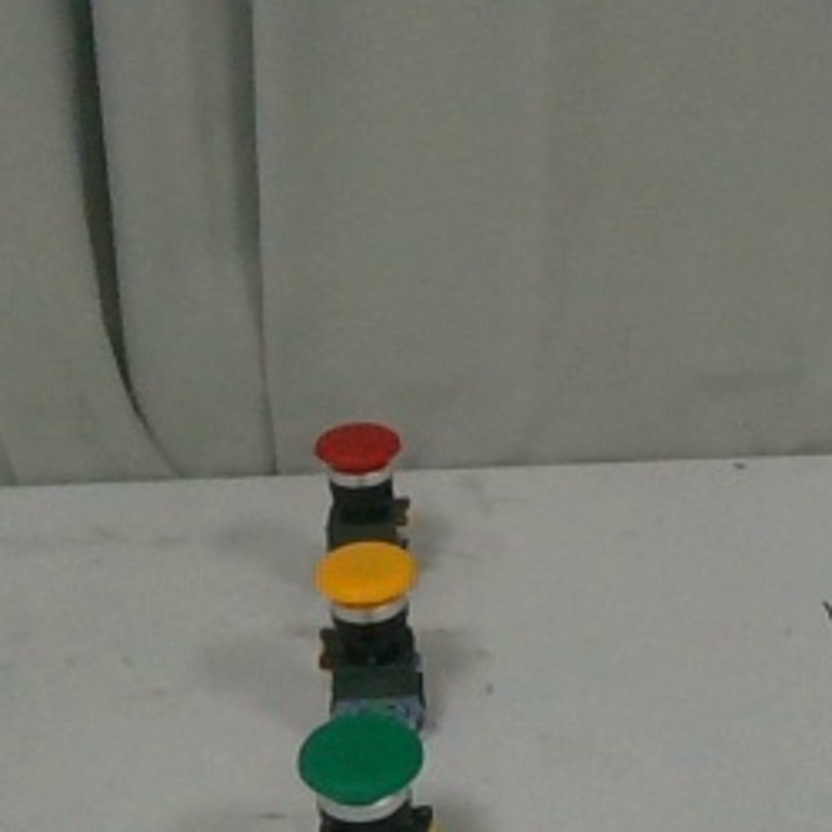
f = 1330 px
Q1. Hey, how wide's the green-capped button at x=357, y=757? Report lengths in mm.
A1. Roughly 37 millimeters.

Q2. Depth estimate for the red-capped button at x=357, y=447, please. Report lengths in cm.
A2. I'd say 58.3 centimeters.

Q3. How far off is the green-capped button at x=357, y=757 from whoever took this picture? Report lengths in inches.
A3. Roughly 16.1 inches from the viewpoint.

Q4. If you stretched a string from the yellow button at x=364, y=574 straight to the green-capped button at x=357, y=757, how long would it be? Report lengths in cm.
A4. 9.7 centimeters or so.

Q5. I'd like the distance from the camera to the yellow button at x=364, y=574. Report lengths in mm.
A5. 489 millimeters.

